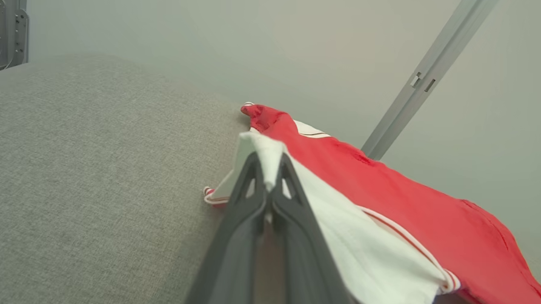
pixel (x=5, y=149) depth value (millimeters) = 220
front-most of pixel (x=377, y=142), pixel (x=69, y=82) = pixel (x=69, y=82)
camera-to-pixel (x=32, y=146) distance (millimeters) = 233
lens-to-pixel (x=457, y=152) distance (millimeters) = 821
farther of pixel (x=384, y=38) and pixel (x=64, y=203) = pixel (x=384, y=38)
